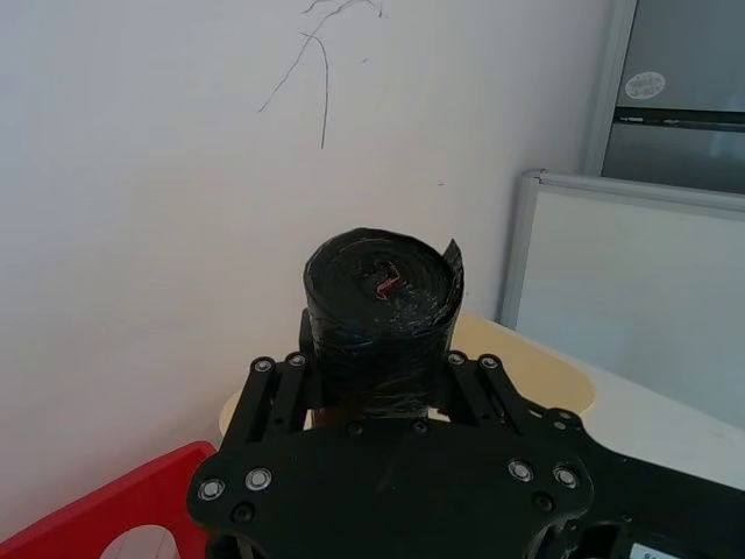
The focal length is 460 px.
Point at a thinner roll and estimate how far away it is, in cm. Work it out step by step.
Location: (384, 294)
Edges: (311, 322), (454, 322)
Span in the image = 454 - 311 = 143 px
Physical span: about 4.5 cm
Depth = focal length * physical span / span in the image = 460 * 4.5 / 143 = 14.5 cm
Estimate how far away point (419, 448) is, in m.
0.114
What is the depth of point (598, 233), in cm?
77.9
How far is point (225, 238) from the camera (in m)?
0.442
